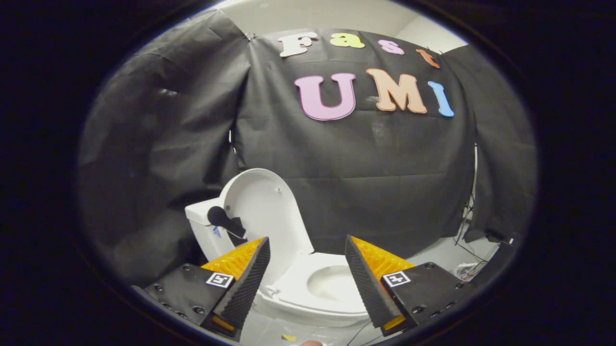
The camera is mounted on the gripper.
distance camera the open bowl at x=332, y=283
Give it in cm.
It's roughly 42.7 cm from the lens.

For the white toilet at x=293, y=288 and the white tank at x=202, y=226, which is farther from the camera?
The white toilet is further away.

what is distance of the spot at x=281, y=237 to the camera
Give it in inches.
19.6 in.

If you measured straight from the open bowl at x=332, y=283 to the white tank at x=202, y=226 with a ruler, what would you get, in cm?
Best guess: 45.7 cm.

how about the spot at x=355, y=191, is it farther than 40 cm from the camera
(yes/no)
yes

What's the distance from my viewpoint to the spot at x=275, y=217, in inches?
Maybe 19.4 in.

